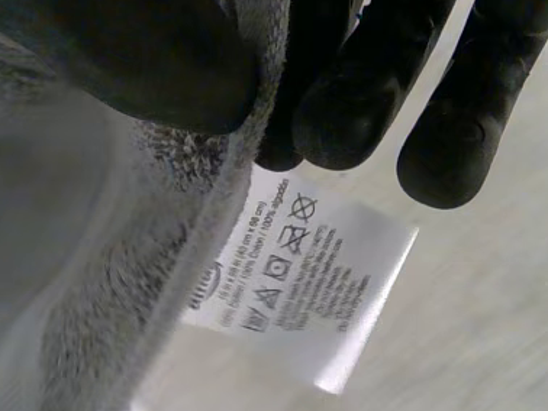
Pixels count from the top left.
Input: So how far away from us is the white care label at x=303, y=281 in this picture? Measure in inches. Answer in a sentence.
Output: The camera is separated from the white care label at x=303, y=281 by 24.3 inches.
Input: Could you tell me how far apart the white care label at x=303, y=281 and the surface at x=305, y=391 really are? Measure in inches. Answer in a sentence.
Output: The straight-line distance between the white care label at x=303, y=281 and the surface at x=305, y=391 is 4.7 inches.
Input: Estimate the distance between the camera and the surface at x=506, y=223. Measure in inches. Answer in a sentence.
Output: The estimated depth of the surface at x=506, y=223 from the camera is 22.8 inches.
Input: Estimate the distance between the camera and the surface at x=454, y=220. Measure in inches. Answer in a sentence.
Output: In this image, the depth of the surface at x=454, y=220 is roughly 23.2 inches.
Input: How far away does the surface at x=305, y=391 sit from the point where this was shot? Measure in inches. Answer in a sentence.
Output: The camera is separated from the surface at x=305, y=391 by 24.2 inches.
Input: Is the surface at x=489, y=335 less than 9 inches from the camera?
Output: No.
